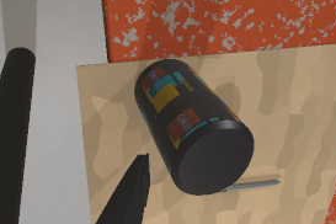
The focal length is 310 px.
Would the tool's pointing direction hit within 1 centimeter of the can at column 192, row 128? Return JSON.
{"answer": false}

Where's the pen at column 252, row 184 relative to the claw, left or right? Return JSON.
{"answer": "right"}

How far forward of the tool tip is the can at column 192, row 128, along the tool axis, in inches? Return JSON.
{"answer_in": 2.4}

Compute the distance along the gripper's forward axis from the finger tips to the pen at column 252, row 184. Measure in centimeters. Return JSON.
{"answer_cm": 22.5}

